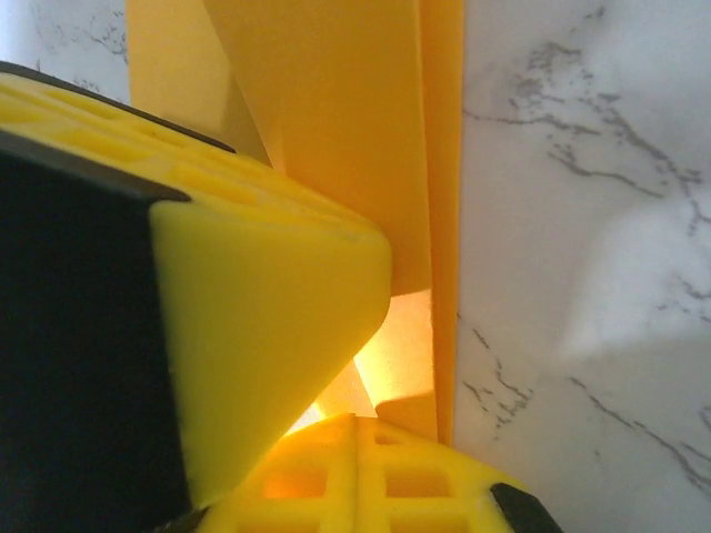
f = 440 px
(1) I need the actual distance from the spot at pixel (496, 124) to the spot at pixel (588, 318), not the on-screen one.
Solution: 1.2 inches
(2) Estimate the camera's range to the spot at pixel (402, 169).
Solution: 2.9 inches
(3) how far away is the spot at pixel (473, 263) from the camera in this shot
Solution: 2.8 inches
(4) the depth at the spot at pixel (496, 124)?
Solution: 2.6 inches
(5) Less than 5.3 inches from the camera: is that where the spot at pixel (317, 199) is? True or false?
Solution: true
